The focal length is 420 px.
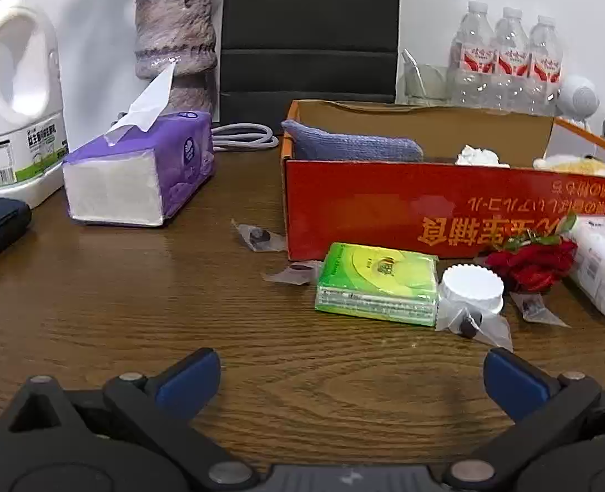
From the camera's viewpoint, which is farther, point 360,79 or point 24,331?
point 360,79

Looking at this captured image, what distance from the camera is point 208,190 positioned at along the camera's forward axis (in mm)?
401

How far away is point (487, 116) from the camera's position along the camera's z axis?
0.440 meters

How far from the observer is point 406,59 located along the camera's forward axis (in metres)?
0.628

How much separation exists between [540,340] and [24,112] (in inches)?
19.70

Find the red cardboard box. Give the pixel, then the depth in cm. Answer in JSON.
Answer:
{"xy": [466, 216], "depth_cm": 25.8}

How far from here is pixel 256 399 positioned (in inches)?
7.04

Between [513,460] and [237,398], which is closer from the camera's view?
[513,460]

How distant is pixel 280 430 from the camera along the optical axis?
0.164 metres

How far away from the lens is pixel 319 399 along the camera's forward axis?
17.8 cm

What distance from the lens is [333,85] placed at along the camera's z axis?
55.7 centimetres

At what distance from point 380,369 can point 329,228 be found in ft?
0.333

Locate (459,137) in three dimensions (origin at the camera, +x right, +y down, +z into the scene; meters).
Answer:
(0.183, -0.129, 0.454)

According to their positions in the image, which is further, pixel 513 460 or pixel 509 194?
pixel 509 194

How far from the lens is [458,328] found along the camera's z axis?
210 millimetres

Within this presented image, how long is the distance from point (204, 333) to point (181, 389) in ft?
0.353

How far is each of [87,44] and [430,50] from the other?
0.638 m

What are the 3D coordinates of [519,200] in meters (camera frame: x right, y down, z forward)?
(0.145, -0.031, 0.251)
